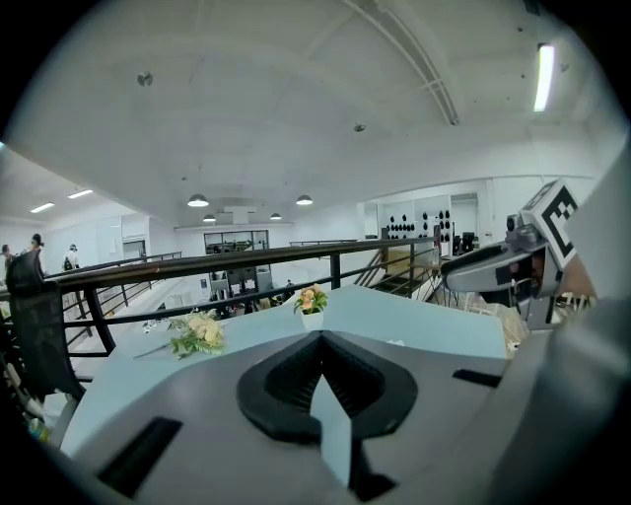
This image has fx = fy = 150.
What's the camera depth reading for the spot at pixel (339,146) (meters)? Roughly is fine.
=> approximately 3.3 m
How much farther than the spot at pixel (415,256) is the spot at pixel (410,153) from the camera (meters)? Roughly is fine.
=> approximately 0.7 m
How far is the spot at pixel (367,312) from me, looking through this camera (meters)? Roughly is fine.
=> approximately 0.6 m
